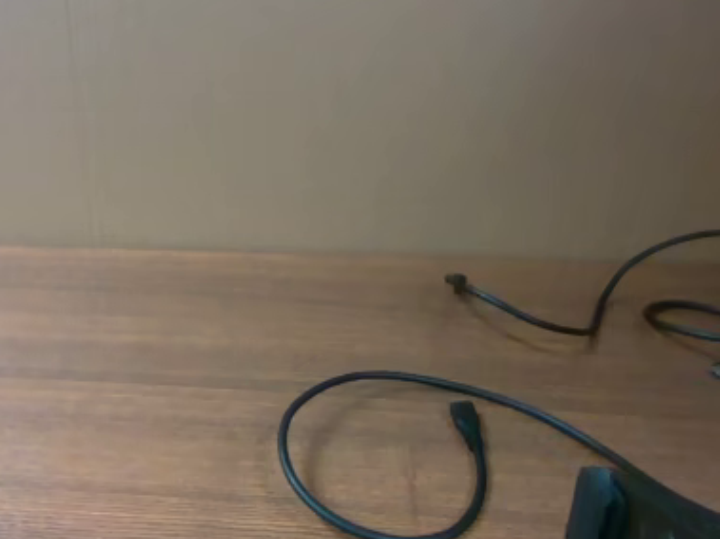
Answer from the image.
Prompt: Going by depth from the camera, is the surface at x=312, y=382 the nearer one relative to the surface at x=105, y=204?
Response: yes

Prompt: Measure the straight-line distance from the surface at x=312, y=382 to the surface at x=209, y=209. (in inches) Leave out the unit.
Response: 10.1

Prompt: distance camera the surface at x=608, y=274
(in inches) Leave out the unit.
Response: 24.8

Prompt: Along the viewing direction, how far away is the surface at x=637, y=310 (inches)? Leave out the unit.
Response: 22.3

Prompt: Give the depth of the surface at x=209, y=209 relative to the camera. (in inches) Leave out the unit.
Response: 24.1

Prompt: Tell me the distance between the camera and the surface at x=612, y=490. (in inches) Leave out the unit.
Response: 3.6

